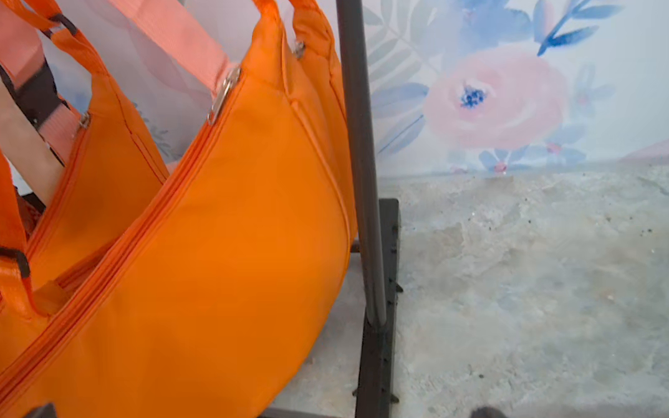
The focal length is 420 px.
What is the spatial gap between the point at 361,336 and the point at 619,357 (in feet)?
0.678

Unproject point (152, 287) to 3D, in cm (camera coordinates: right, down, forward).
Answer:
(-9.9, 3.9, 21.5)

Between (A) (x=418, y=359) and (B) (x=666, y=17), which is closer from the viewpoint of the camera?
(A) (x=418, y=359)

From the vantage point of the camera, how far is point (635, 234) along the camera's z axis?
1.518 feet

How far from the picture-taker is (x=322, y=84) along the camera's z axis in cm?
26.0

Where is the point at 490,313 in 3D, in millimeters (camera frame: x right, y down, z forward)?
(140, 90, 421)

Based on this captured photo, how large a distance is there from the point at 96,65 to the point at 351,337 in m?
0.318

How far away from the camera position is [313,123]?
253 millimetres

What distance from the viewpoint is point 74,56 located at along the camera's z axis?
0.276 m

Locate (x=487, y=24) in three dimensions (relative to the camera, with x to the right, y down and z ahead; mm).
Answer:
(151, -177, 452)

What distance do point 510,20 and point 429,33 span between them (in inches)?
3.04

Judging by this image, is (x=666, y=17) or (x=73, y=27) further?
(x=666, y=17)

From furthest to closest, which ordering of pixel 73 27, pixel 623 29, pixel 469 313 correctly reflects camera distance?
pixel 623 29, pixel 469 313, pixel 73 27

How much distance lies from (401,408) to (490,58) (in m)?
0.343

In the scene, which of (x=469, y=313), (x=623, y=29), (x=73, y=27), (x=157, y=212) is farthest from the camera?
(x=623, y=29)

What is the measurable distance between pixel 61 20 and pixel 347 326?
13.66 inches

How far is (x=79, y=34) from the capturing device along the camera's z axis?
0.273 metres

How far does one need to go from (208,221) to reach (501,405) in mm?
282

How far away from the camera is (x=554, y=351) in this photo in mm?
391

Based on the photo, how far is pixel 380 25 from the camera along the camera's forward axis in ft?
1.496

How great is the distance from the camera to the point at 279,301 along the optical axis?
27.0 centimetres

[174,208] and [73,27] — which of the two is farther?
[73,27]

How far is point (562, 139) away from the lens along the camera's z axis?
1.759ft
